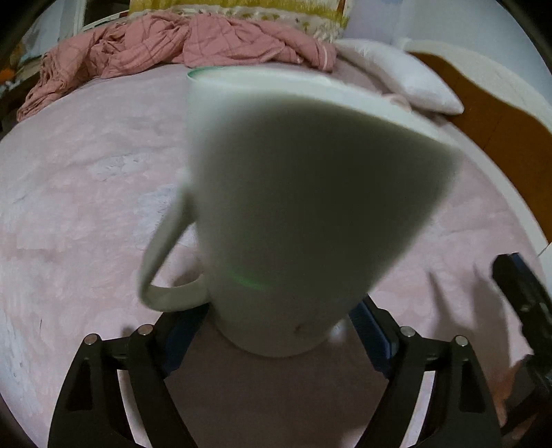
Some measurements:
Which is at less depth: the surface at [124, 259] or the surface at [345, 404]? the surface at [345, 404]
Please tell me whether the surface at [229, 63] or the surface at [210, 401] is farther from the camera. the surface at [229, 63]
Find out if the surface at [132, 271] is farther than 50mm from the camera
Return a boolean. true
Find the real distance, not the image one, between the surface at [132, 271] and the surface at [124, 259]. approximately 13mm
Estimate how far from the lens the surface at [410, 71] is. approximately 485mm
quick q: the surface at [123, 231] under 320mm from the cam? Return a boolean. true
